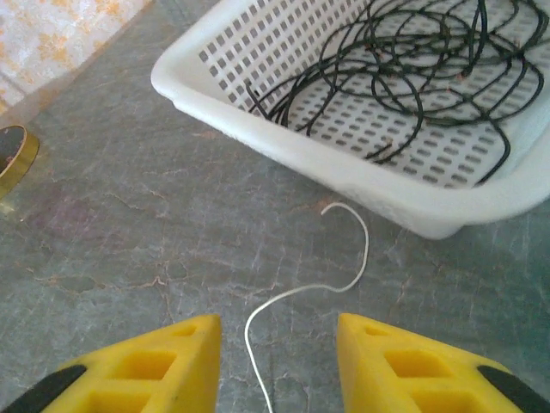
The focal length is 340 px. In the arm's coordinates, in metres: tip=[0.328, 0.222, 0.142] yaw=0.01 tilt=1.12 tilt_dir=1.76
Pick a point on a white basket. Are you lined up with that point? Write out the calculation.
White basket: pixel (259, 42)
Going straight down, the gripper lands at: (356, 389)
Error right in the picture ≈ -0.037 m
Error up in the picture ≈ 0.265 m
Picture right, in the arm's axes = (cos(yaw), sin(yaw)) = (cos(0.01), sin(0.01)) = (1.000, 0.010)
Picture up, in the arm's axes = (-sin(yaw), cos(yaw)) = (-0.010, 1.000)
Move = error right × picture right + error up × picture up = -0.037 × (1.000, 0.010) + 0.265 × (-0.010, 1.000) = (-0.040, 0.265) m
Target = tip + move = (0.328, 0.222) + (-0.040, 0.265) = (0.288, 0.487) m
Distance to move = √((-0.040)² + 0.265²) = 0.268 m
Lined up (within 0.02 m)? 0.268 ≥ 0.02, so no
